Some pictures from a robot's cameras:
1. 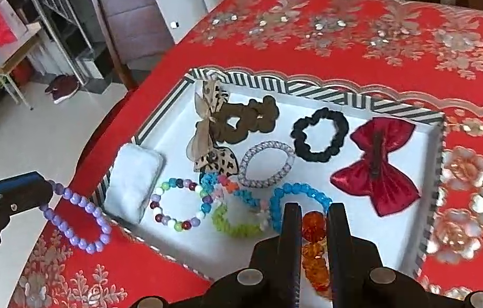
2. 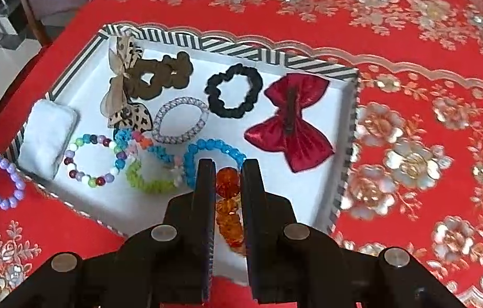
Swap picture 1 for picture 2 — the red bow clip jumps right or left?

Left

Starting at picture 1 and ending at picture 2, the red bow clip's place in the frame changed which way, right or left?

Left

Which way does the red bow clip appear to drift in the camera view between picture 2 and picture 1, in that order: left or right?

Right

